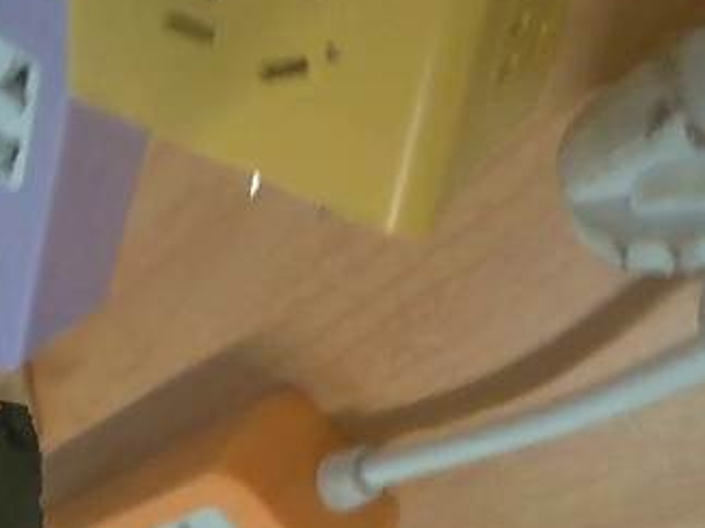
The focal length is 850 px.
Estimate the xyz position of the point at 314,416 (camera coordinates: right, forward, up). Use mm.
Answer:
(-9, 221, -38)

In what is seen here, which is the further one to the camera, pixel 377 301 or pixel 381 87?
pixel 377 301

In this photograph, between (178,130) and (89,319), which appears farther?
(89,319)

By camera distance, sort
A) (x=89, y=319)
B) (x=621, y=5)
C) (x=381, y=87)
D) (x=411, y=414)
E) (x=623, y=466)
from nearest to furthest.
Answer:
1. (x=381, y=87)
2. (x=621, y=5)
3. (x=623, y=466)
4. (x=411, y=414)
5. (x=89, y=319)

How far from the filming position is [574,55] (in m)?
0.146

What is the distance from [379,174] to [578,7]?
0.197ft

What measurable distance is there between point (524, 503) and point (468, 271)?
6.3cm

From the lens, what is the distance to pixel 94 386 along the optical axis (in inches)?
10.45

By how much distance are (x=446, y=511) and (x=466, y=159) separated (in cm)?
13.2

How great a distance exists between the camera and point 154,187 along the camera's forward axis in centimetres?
21.2

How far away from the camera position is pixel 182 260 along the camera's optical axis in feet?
0.723

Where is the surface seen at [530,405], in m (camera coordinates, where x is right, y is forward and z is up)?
(0.040, 0.190, -0.031)

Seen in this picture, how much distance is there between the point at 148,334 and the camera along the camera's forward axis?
0.791 ft

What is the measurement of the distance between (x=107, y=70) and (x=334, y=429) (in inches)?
5.01

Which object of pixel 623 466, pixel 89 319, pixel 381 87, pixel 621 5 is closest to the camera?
pixel 381 87

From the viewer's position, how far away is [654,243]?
0.406 ft

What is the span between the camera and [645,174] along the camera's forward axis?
12.1 cm

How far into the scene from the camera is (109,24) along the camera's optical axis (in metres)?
0.115

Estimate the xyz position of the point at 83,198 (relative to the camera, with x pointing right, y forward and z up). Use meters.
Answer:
(-0.060, 0.197, 0.015)

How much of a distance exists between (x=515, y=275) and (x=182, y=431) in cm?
12.3

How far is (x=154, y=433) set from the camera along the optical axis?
26.3cm

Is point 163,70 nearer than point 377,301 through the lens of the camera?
Yes

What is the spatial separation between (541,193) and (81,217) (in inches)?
4.19
